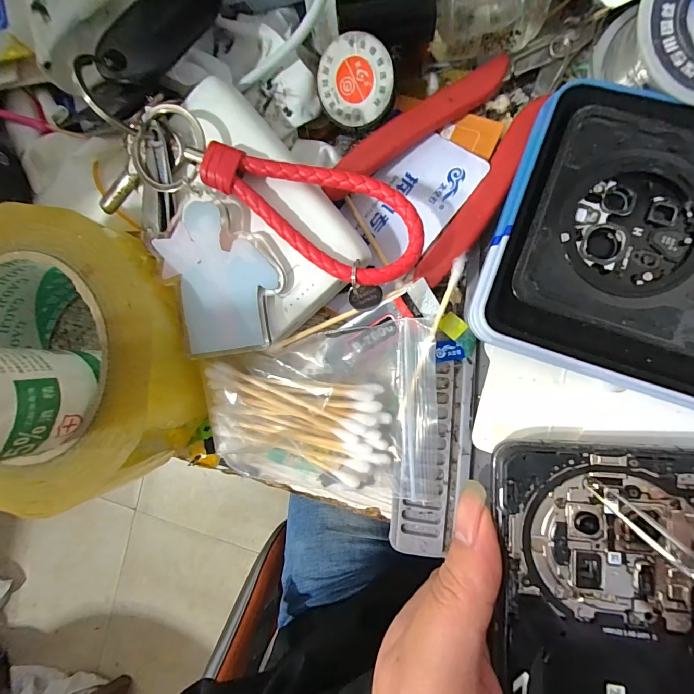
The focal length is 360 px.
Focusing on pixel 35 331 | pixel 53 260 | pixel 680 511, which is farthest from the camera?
pixel 35 331

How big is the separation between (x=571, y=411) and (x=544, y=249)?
0.062 meters

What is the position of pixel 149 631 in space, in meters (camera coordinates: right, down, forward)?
(-0.524, 0.755, 0.952)

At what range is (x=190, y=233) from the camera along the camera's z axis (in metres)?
0.140

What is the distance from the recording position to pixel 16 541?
100.3cm

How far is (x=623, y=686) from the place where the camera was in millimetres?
120

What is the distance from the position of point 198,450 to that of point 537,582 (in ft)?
0.497

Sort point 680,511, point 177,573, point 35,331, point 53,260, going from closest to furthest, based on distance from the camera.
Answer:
point 680,511
point 53,260
point 35,331
point 177,573

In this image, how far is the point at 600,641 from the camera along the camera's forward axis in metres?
0.122

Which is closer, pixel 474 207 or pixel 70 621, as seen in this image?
pixel 474 207

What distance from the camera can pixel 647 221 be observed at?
0.128 m

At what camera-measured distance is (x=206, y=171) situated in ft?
0.438

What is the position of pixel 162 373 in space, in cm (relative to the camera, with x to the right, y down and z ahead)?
(-7.1, 1.0, 13.9)

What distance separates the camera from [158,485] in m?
0.950

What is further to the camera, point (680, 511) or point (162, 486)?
point (162, 486)

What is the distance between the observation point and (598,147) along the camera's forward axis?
129mm

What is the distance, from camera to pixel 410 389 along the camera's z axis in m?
0.149

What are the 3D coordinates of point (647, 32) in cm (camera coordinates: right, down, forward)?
(9.6, -10.0, 11.5)

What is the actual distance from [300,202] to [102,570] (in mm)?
1239

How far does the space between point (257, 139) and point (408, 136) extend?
62 millimetres

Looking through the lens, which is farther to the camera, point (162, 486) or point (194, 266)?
point (162, 486)

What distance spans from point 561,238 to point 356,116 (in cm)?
9.5

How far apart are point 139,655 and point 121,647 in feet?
0.174
